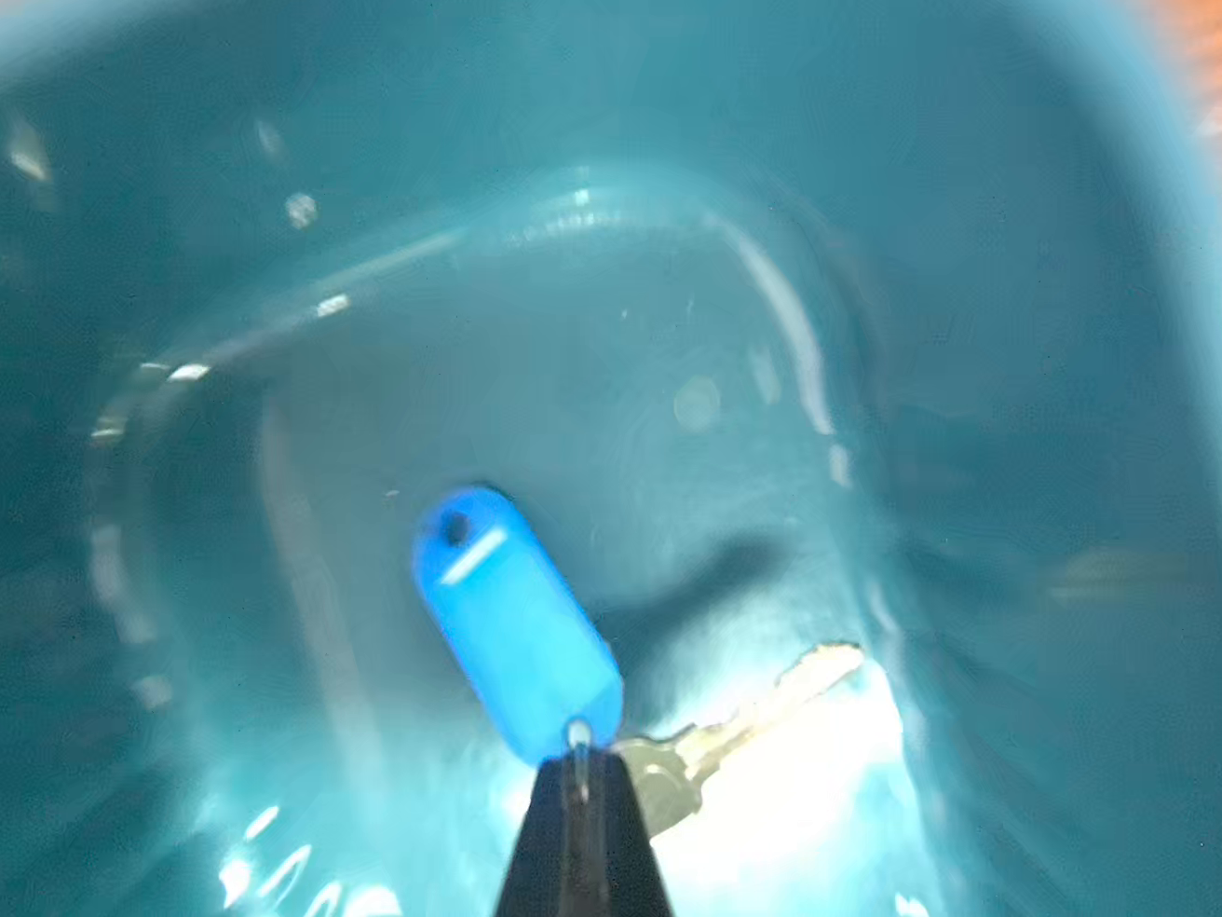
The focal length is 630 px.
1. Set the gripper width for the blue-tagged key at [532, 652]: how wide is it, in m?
Approximately 0.020 m.
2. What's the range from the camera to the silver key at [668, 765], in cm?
Roughly 11.3 cm from the viewpoint.
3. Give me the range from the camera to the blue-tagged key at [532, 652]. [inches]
Approximately 3.7 in.
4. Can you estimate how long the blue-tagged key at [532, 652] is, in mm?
About 39 mm, I think.
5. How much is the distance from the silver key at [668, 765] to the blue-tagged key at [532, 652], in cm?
Roughly 4.0 cm in a straight line.
